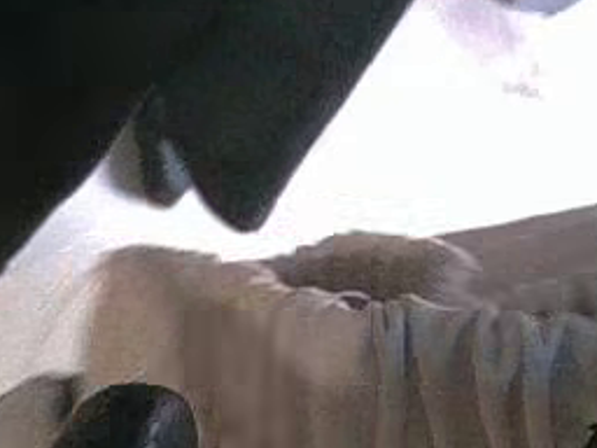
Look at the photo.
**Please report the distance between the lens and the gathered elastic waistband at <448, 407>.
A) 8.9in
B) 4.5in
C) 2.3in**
B

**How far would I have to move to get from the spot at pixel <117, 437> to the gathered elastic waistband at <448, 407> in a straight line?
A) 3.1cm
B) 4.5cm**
B

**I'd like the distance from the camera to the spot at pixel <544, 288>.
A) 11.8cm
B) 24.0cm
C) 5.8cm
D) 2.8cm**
A

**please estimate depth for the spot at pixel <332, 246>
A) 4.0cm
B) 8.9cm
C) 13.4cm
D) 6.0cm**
C

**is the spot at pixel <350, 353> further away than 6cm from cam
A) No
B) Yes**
B

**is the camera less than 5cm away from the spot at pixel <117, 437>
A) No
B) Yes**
A

